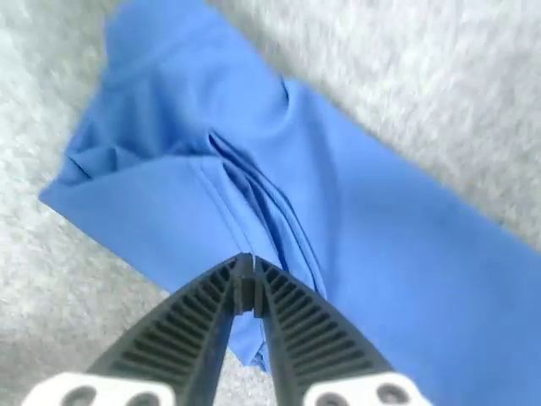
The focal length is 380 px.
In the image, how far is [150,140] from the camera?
182 millimetres

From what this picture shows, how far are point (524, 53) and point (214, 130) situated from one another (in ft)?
0.520

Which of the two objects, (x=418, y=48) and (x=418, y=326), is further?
(x=418, y=326)

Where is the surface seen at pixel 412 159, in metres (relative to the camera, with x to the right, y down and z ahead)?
(0.069, -0.023, 0.199)

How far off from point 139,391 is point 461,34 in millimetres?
202

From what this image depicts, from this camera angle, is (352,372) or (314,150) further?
(314,150)

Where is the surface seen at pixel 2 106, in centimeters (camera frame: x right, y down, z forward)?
(-13.8, -4.8, 19.0)

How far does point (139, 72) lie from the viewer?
17.4 centimetres

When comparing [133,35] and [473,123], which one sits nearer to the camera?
[133,35]

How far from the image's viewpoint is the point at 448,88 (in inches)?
7.57

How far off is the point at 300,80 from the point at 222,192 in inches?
2.65

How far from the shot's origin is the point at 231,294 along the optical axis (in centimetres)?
11.7

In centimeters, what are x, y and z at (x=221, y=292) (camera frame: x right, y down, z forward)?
(-1.7, 2.7, 11.5)

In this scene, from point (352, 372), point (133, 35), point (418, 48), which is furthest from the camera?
point (418, 48)

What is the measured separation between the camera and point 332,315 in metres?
0.100

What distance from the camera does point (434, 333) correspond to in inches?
8.53

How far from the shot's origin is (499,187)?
20.3 cm

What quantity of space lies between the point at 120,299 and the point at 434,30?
0.704ft

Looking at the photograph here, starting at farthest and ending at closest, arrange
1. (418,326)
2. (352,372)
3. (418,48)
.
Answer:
1. (418,326)
2. (418,48)
3. (352,372)

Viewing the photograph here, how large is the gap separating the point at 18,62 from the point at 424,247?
0.228m

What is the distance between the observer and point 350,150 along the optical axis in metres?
0.197

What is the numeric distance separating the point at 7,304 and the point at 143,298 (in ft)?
0.243

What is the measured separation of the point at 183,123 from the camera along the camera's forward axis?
181 mm
